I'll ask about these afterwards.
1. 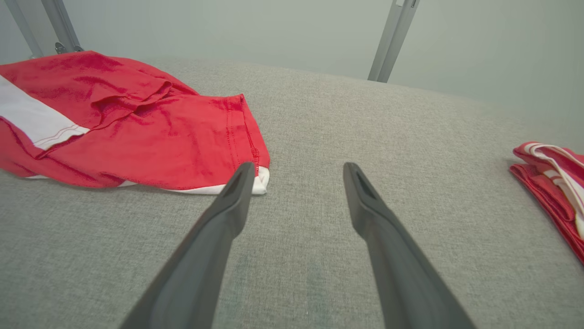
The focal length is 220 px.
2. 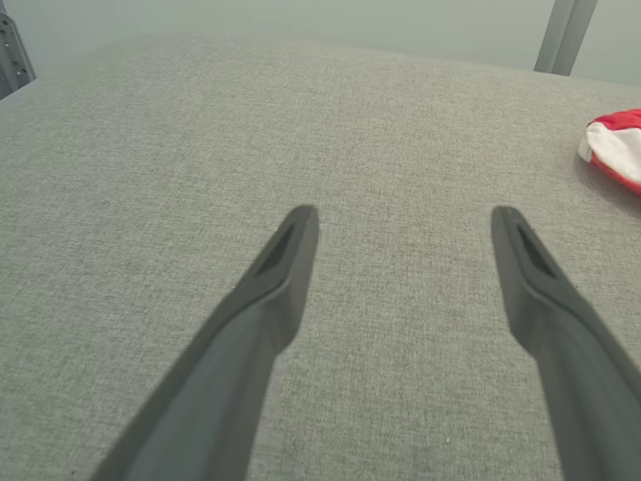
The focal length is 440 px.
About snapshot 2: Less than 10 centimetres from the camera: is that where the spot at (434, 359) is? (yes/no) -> no
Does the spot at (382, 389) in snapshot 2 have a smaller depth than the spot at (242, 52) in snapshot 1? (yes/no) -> yes
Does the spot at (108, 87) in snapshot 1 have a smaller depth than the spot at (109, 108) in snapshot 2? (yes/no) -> yes
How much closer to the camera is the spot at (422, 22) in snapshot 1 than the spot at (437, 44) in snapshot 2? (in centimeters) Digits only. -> 9.2
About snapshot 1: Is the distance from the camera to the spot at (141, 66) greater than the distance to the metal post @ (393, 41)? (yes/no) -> no
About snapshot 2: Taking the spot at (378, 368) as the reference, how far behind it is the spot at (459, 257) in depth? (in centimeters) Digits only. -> 3.3
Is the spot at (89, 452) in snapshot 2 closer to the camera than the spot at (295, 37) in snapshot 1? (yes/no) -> yes
